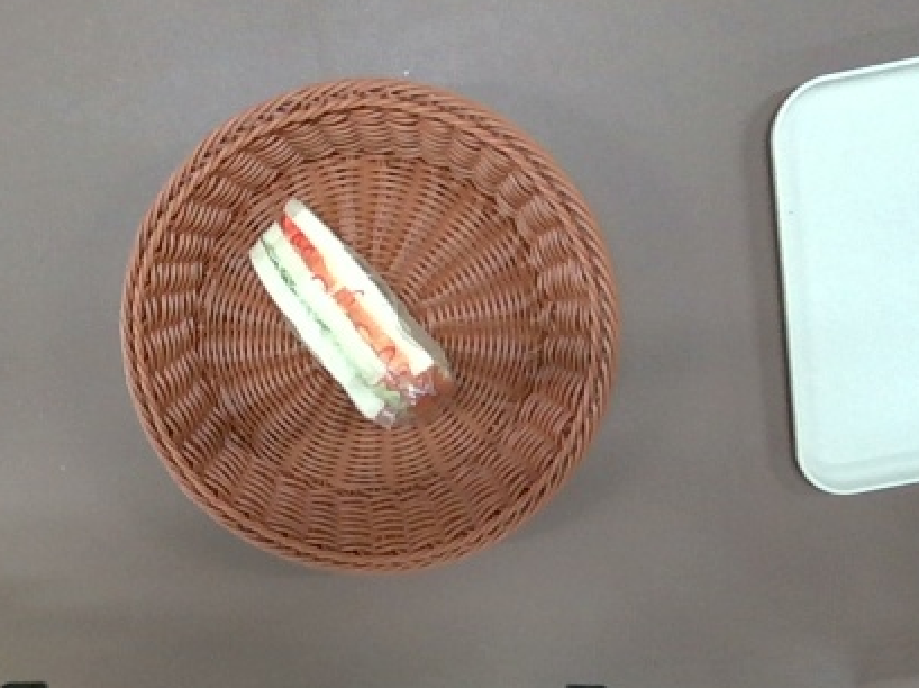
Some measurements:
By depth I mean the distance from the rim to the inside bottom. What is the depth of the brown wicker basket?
Approximately 4.6 cm.
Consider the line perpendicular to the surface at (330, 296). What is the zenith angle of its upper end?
Approximately 43 degrees.
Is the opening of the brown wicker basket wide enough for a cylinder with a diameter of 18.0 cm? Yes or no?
Yes.
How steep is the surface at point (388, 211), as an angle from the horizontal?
Approximately 2 degrees.
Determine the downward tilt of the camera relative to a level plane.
Approximately 80 degrees.
